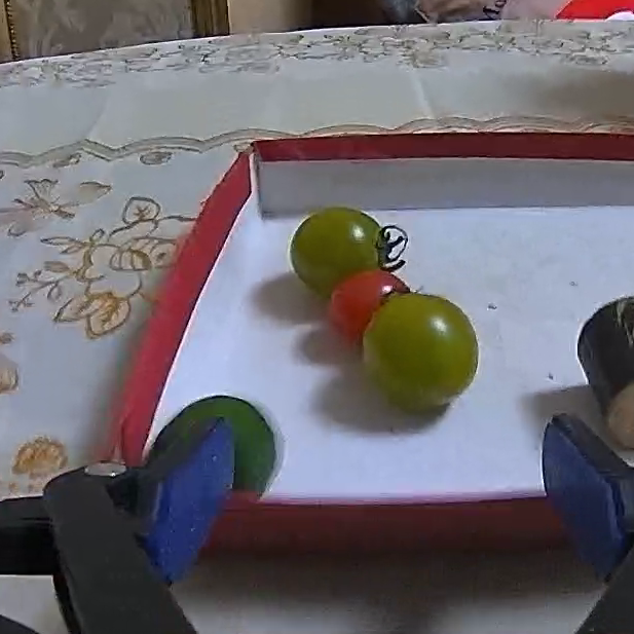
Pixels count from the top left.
Would the horizontal pixel coordinate of the centre be larger than that of the green tomato at (422,339)? Answer: no
Gust hitting the green tomato at (422,339) on its outward-facing side: would it move right or left in the photo? Answer: left
